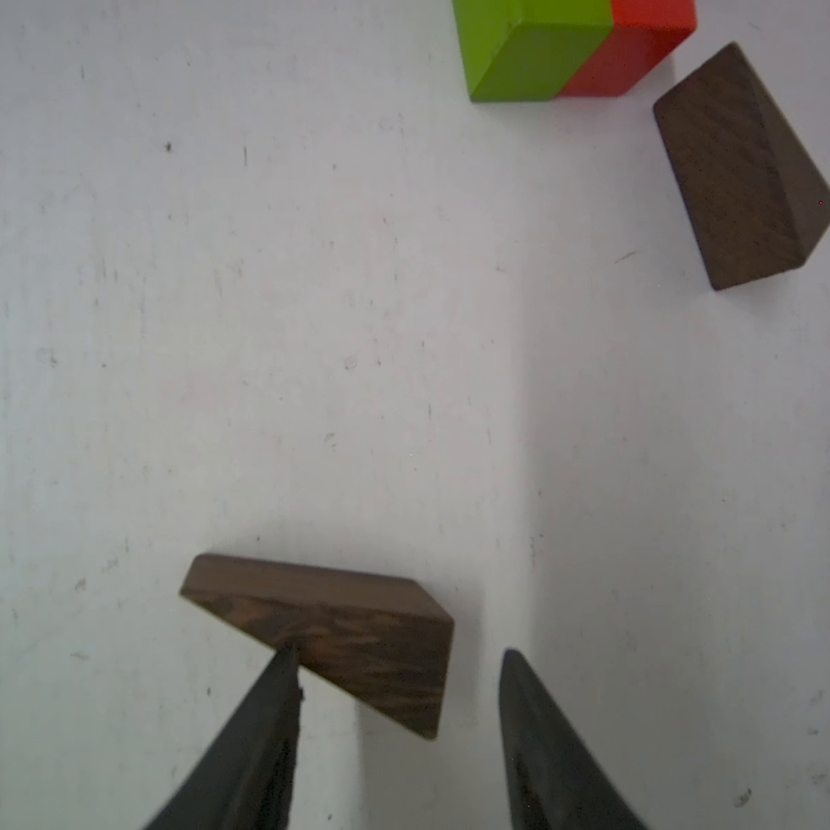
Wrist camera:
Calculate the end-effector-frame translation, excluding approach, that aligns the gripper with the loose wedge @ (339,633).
0.5 in to the left, then 0.1 in up.
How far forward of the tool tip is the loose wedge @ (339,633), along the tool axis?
0.3 in.
